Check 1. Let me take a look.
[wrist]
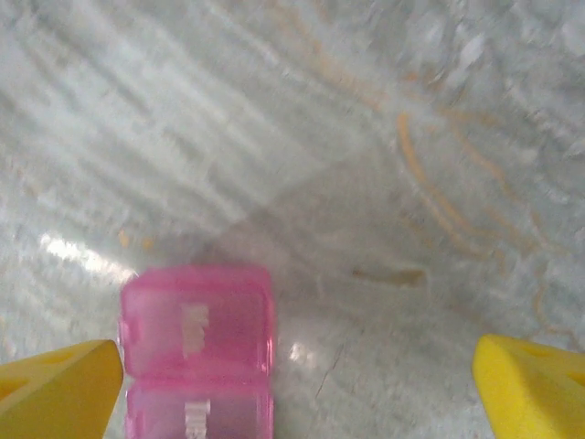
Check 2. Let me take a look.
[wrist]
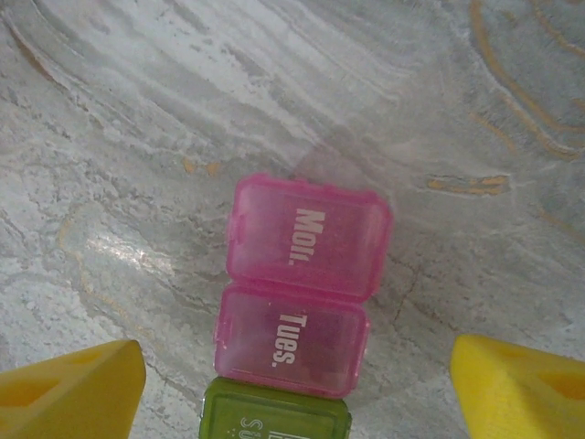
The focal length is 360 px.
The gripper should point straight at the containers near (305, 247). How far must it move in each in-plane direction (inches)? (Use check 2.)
right 0.1 inches and up 1.1 inches
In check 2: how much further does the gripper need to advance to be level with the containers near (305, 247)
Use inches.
~0.4 inches
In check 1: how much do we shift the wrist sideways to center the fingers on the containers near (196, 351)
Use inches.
left 1.1 inches
